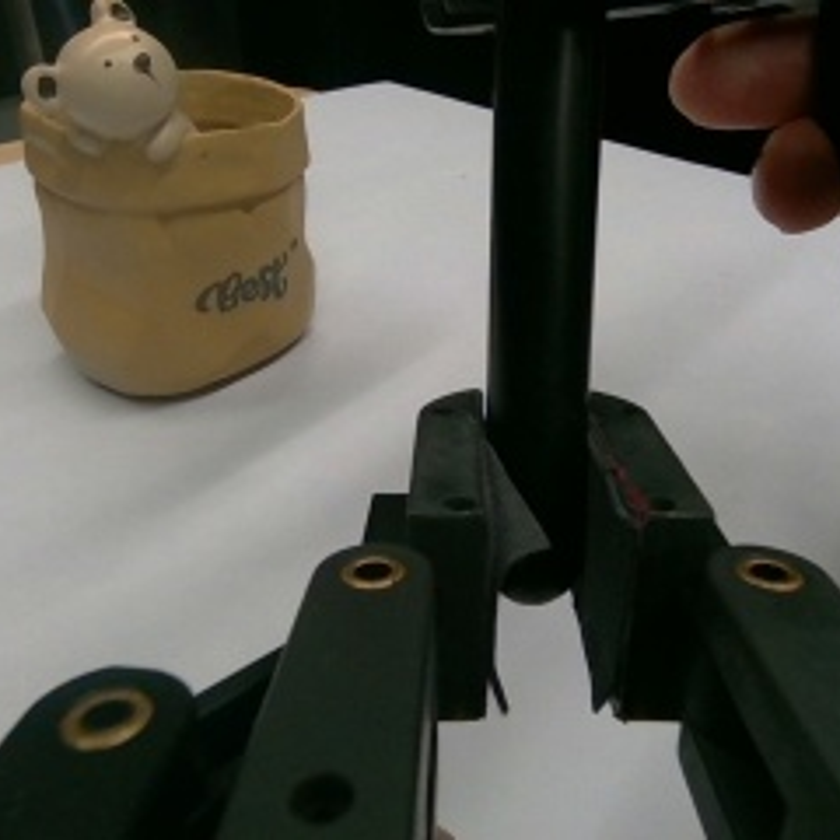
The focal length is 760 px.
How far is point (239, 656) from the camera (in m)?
0.160
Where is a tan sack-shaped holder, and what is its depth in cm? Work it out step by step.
Pixel: (176, 236)
Edges: (47, 249), (304, 218)
Span in pixels = sqrt((304 - 47)^2 + (249 - 218)^2) = 259 px
Real span ≈ 7.3 cm
Depth = focal length * real span / span in pixels = 760 * 7.3 / 259 = 21.4 cm
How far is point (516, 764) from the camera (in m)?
0.145
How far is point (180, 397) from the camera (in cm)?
23.3
